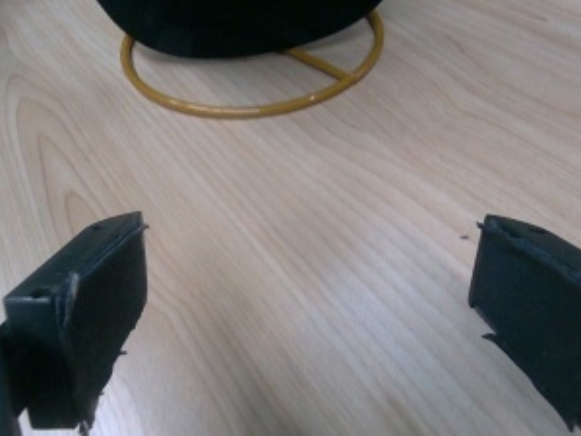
Quick one: the spot at pixel (301, 417) nearer the lens than the spot at pixel (254, 103)? Yep.
Can you tell how far the cap seen at (233, 12) is from the camera, in centimetres? 21.8 cm.
What's the distance from my viewpoint to the spot at pixel (275, 121), in centimetres? 21.3 cm.
Do you think the spot at pixel (339, 62) or the spot at pixel (152, 155) is closer to the camera? The spot at pixel (152, 155).
